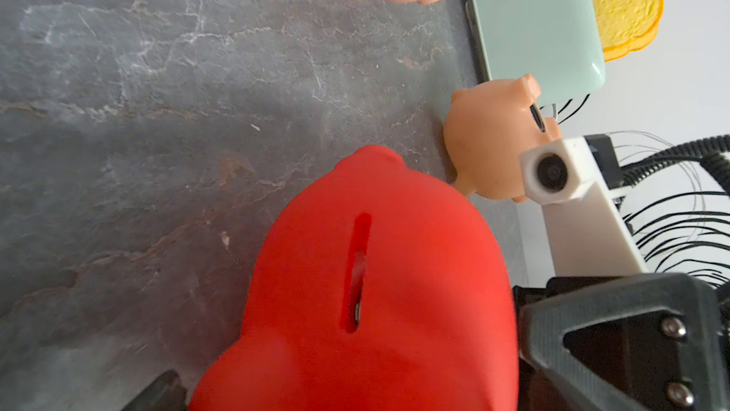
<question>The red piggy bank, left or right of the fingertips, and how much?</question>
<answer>Right 1 millimetre.</answer>
